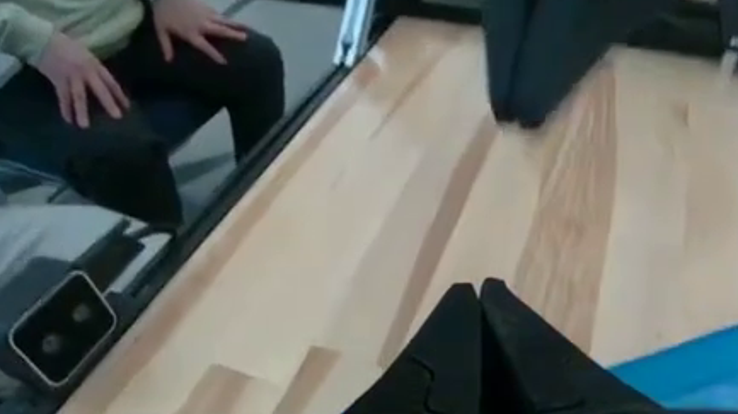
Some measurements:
> Which one's nearer, the person at x=67, y=24 or point x=280, y=268?
[a] the person at x=67, y=24
[b] point x=280, y=268
[b] point x=280, y=268
> Now find how far point x=246, y=33 is from the person at x=67, y=24.
[a] 12.6 inches
[b] 53.8 inches
[c] 26.1 inches
[a] 12.6 inches
> If I drew a straight line from point x=0, y=24 to point x=94, y=89, how long would it be?
[a] 6.1 inches
[b] 8.9 inches
[a] 6.1 inches
> Work out how far point x=217, y=58 is from point x=280, y=268.
[a] 36.5 inches
[b] 17.2 inches
[a] 36.5 inches
